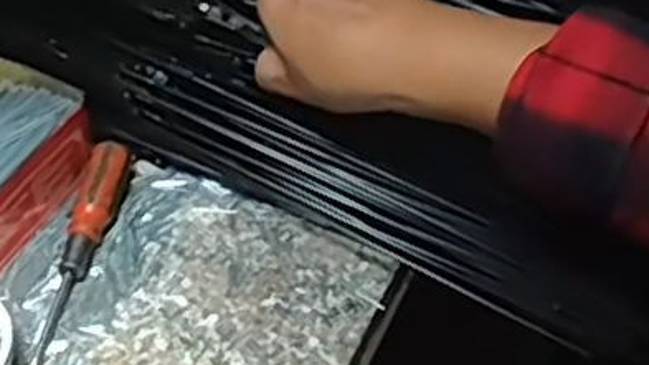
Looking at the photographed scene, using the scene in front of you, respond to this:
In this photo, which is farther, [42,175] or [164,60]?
[164,60]

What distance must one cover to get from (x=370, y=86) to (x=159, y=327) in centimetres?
15.7

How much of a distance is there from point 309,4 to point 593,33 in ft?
0.457

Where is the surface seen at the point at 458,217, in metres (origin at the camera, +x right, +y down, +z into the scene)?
(0.070, 0.018, 0.517)

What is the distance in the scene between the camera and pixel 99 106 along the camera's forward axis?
55.0 cm

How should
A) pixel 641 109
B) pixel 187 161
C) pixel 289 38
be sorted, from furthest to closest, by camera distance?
pixel 187 161 > pixel 289 38 > pixel 641 109

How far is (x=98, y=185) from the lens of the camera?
511 millimetres

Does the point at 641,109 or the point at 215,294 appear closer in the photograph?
the point at 641,109

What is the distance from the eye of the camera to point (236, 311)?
48.9 cm

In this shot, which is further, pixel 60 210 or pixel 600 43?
pixel 60 210

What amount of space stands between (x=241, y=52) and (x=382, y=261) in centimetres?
14.6

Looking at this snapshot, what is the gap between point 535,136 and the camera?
41.5 cm

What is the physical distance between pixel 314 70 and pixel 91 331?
167mm

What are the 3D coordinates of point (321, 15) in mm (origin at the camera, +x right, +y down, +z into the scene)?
(-2, -80, 472)

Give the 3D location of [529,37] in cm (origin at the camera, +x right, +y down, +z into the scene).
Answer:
(8.9, -6.3, 43.2)

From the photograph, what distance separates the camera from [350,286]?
1.655 ft

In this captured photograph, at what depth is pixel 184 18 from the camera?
0.555 meters

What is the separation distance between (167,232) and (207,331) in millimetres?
69

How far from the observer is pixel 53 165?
0.513 metres

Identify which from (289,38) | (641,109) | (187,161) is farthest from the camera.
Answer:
(187,161)

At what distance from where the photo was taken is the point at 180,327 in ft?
1.578

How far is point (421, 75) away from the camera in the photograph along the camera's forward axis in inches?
17.34
